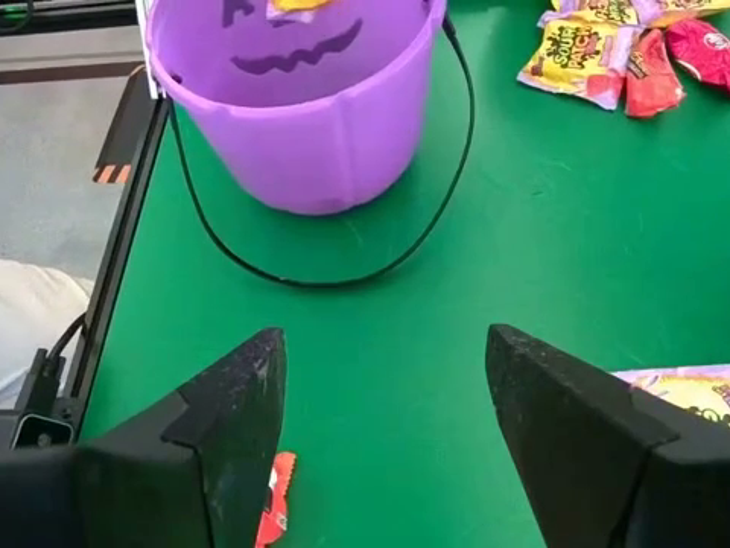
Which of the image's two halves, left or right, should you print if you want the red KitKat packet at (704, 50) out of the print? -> Left
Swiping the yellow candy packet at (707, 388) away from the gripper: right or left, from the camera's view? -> Right
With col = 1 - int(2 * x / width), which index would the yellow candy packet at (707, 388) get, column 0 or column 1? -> Column 0
